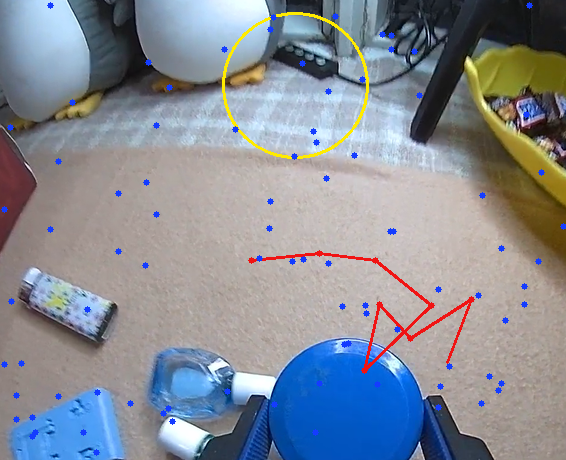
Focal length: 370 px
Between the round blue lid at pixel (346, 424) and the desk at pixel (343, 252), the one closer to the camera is the round blue lid.
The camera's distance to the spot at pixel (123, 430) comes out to 15 centimeters.
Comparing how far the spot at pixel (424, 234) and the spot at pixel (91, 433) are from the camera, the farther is the spot at pixel (424, 234).
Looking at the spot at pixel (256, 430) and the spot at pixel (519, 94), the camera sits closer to the spot at pixel (256, 430).
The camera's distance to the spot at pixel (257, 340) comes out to 17 centimeters.
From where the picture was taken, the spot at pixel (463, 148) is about 24 centimeters away.
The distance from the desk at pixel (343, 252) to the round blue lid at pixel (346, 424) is 11 centimeters.
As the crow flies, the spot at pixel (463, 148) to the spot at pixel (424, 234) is 9 centimeters.
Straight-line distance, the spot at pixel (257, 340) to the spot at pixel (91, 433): 10 centimeters.
